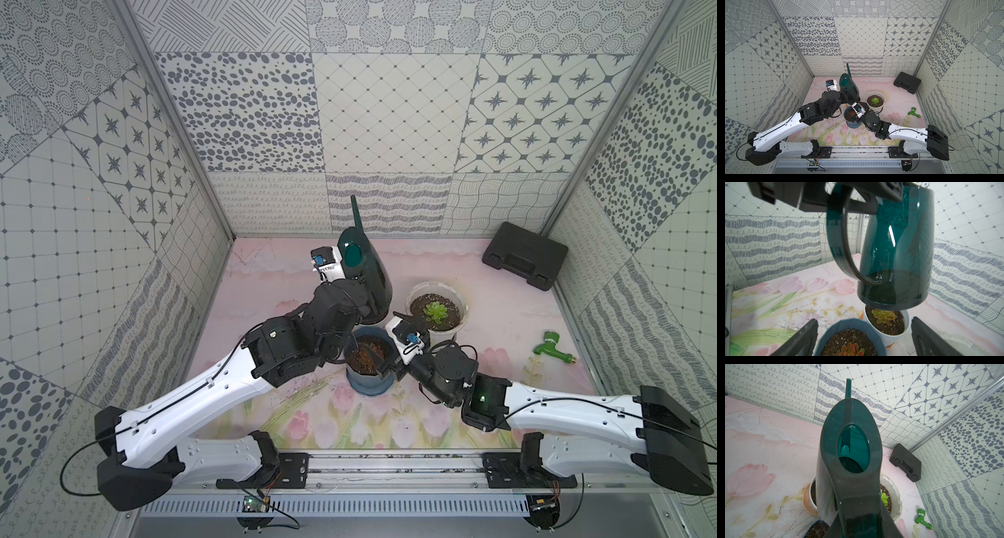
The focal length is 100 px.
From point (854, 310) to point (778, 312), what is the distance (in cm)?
27.3

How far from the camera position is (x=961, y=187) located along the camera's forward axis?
38.4 centimetres

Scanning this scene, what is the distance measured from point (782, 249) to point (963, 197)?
836 millimetres

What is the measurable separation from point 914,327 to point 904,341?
1.038 ft

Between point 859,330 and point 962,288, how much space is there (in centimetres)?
53.3

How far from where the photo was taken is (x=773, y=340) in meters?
0.284

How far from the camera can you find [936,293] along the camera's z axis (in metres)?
0.549

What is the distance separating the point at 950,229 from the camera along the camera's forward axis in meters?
0.439

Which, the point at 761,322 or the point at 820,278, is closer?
the point at 761,322

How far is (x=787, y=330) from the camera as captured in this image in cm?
30.9

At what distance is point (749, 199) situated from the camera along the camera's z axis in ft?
1.179

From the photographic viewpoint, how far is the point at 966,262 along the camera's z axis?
431 mm

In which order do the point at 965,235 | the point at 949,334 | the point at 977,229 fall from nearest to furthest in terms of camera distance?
the point at 949,334 < the point at 977,229 < the point at 965,235

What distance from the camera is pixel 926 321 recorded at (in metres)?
0.401

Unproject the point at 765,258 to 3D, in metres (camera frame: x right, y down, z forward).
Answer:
(-0.465, -0.038, 0.462)

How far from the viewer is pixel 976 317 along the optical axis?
1.509 feet

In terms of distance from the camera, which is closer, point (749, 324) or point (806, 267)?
point (749, 324)

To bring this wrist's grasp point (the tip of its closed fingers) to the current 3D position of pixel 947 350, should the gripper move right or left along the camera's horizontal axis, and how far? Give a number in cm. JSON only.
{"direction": "right", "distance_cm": 5.0}

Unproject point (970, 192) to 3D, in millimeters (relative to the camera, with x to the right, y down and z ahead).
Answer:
(411, -267, 373)

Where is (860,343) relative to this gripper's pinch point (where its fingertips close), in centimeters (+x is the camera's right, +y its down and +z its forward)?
(-0.6, 11.5, 12.9)

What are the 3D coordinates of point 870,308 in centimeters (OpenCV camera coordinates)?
(2.4, 11.7, 29.8)

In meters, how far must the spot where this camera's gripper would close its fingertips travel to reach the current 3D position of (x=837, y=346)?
0.172

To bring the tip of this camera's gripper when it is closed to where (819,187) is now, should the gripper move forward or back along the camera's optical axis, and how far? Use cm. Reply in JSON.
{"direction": "back", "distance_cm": 2.1}

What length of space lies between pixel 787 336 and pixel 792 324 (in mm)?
33

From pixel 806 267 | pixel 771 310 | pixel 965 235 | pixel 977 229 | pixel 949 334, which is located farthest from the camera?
pixel 806 267

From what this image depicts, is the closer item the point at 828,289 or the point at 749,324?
the point at 749,324

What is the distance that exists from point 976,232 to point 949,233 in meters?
0.081
